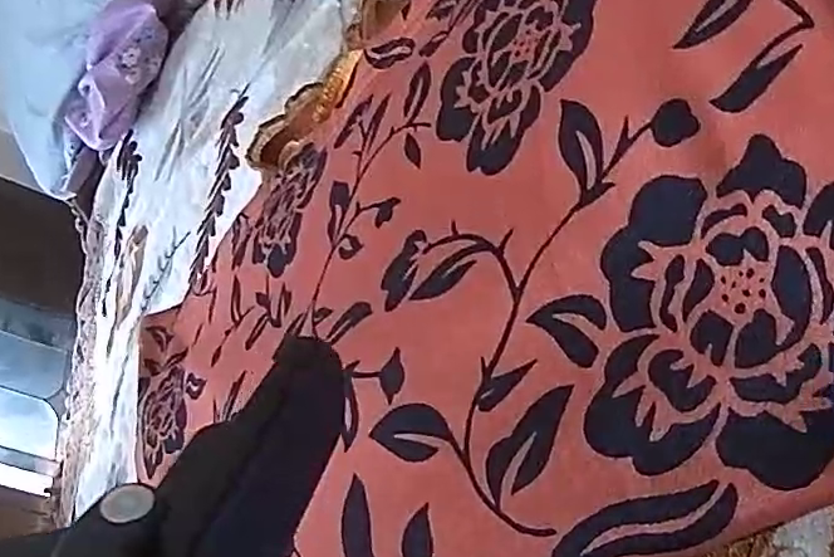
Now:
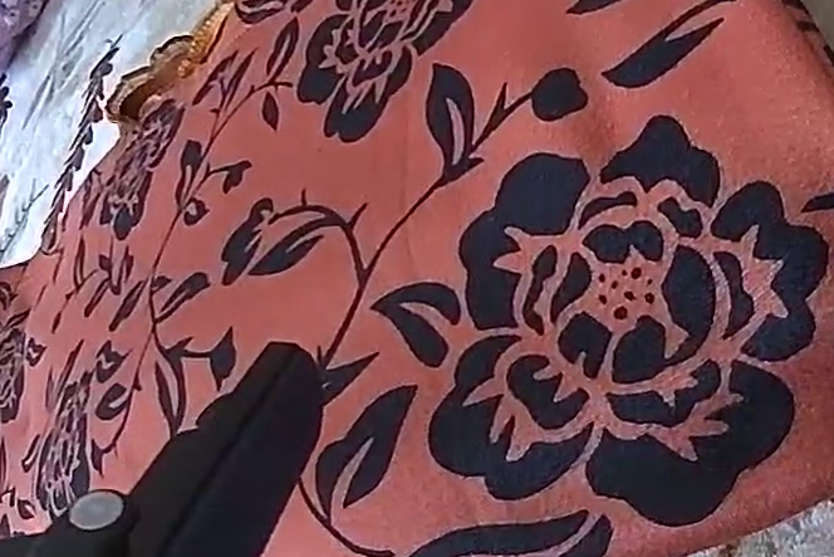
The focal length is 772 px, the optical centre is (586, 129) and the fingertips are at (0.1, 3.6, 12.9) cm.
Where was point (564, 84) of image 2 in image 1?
[678, 113]
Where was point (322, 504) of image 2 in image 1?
[492, 494]
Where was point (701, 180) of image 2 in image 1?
[792, 187]
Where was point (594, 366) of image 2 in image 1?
[720, 355]
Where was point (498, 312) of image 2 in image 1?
[638, 315]
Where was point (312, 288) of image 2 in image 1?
[470, 308]
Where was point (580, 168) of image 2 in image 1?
[698, 186]
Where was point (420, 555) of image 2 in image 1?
[578, 530]
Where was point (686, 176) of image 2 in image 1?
[780, 185]
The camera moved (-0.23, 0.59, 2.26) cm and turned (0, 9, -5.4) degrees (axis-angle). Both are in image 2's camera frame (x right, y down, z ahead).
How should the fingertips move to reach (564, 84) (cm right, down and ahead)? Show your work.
Match in image 1: (678, 113)
Lens distortion: small
Corrected for the turn = (678, 113) rotated by (0, -9, 5.4) degrees = (558, 116)
Parallax in y = 116 - 84 = 32 px
Pixels from centre = 116 - 129 = -13 px
Depth = (focal length * move down - pixels from centre * move ahead) / parallax = (772 * 0.59 - (-13) * 2.26) / 32 = (455.48 - (-29.38)) / 32 = 484.86 / 32 = 15.2 cm
Right of the camera = (x - centre x) * depth / focal length = (564 - 586) * 15.2 / 772 = -0.4 cm
Down from the camera = (y - centre y) * depth / focal length = (84 - 129) * 15.2 / 772 = -0.9 cm
Offset = (right, down, depth) - fingertips = (-0.4, -0.9, 15.2) - (0.1, 3.6, 12.9) = (-0.5, -4.5, 2.3) cm
If I closed now, would that point be between the fingertips? no
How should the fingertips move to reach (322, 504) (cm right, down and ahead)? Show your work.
Match in image 1: (492, 494)
Lens distortion: too large to triangulate
Depth ≈ 13.9 cm
Right of the camera ≈ -5.4 cm
Down from the camera ≈ 7.7 cm
Offset = (right, down, depth) - fingertips = (-5.4, 7.7, 13.9) - (0.1, 3.6, 12.9) = (-5.5, 4.1, 1.0) cm
If I closed now, would that point be between the fingertips? no
